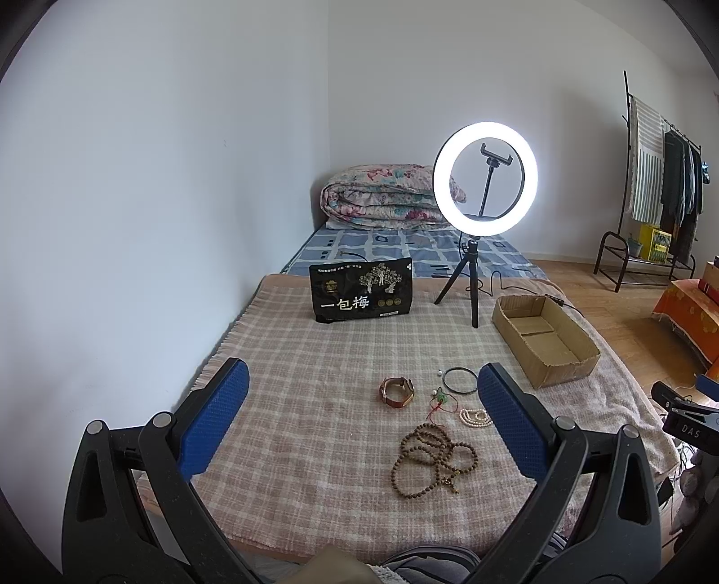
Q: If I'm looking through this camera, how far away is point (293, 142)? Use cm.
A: about 101 cm
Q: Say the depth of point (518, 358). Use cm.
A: about 49 cm
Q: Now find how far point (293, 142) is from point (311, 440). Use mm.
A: about 1059 mm
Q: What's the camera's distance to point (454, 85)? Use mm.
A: about 1418 mm
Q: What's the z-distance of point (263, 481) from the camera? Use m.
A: about 0.30 m
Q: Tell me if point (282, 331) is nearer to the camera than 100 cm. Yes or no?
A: yes
